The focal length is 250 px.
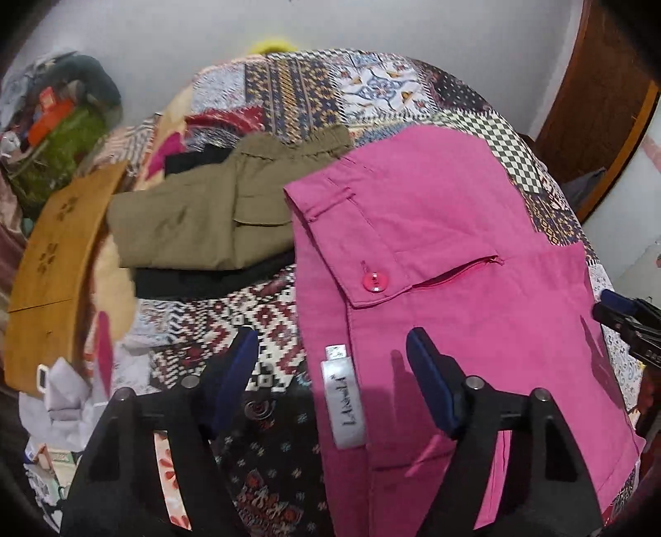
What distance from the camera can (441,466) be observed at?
0.090 m

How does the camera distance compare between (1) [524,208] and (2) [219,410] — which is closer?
(2) [219,410]

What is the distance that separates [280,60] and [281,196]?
43.3 centimetres

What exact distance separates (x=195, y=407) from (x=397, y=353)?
11.4 cm

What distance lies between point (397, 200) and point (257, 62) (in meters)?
0.515

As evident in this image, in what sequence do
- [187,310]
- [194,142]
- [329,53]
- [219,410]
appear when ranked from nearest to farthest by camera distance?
[219,410] < [187,310] < [194,142] < [329,53]

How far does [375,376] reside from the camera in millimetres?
134

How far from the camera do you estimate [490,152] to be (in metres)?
0.296

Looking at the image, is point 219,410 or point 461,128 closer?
point 219,410

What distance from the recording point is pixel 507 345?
0.452ft

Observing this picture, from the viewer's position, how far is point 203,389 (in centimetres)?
6.9

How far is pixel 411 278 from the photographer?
0.554ft

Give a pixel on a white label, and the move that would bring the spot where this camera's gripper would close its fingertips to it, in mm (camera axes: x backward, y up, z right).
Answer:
(346, 399), offset (2, -40, 8)

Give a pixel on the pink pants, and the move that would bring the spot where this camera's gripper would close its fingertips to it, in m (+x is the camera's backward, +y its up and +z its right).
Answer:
(446, 256), offset (-0.045, 0.042, 0.085)

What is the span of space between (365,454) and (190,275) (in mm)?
234

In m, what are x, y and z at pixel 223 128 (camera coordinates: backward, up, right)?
(-0.380, 0.247, -0.194)

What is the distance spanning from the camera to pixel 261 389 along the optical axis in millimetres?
167

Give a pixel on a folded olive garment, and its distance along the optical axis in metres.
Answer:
(198, 223), 0.258 metres

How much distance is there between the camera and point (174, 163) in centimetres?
31.4

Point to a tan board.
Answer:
(54, 264)

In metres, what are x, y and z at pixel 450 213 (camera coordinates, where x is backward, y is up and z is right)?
(-0.197, 0.045, 0.101)
